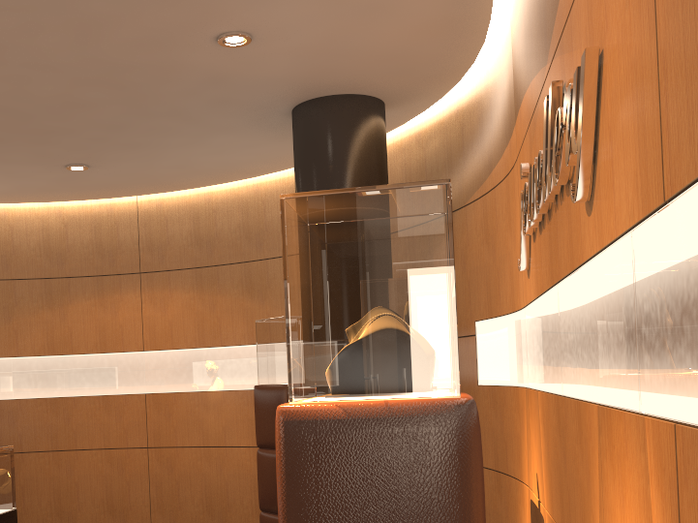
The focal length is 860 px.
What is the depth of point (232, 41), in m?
4.389
